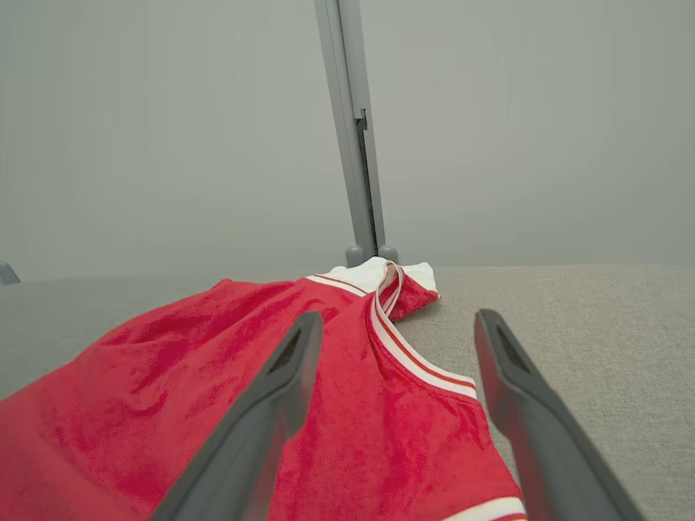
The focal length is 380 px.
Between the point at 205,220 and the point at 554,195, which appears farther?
the point at 205,220

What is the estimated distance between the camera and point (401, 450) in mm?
209

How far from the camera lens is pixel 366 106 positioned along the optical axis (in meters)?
0.68

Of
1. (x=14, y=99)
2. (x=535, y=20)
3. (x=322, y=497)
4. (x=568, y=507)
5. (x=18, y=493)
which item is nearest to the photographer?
(x=568, y=507)

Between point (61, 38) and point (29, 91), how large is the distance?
0.14 m

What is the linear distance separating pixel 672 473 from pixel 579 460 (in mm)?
206

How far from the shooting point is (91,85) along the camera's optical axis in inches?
30.75

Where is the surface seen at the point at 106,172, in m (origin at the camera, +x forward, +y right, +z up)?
(0.868, -0.507, 0.184)

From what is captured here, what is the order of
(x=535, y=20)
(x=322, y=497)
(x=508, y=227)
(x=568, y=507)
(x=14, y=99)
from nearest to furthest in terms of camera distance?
(x=568, y=507)
(x=322, y=497)
(x=535, y=20)
(x=508, y=227)
(x=14, y=99)

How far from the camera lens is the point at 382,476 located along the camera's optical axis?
0.20 m

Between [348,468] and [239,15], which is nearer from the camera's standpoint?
[348,468]

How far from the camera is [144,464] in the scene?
0.767 ft

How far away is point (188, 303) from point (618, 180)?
2.298 ft

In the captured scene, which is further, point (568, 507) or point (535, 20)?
point (535, 20)

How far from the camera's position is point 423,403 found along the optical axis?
0.776ft

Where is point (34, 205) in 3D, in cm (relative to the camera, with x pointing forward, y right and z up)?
(95.5, -72.2, 12.5)

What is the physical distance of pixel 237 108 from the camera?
0.74 meters

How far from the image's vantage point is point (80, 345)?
392 millimetres

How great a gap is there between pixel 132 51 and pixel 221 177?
25.2 centimetres

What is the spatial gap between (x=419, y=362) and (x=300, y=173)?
0.57 m

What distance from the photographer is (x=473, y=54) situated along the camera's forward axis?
59.9 centimetres

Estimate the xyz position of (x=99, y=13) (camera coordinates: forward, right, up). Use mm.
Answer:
(715, -426, 426)

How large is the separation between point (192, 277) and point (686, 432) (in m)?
0.53
